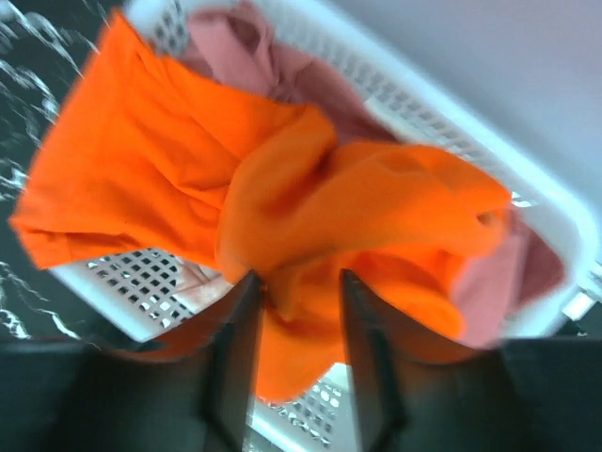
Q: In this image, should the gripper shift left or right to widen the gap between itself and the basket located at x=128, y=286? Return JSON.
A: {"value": "right"}
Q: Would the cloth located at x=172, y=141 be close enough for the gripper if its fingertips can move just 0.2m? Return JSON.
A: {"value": true}
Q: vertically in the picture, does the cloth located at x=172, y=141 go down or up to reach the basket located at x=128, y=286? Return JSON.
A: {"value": "down"}
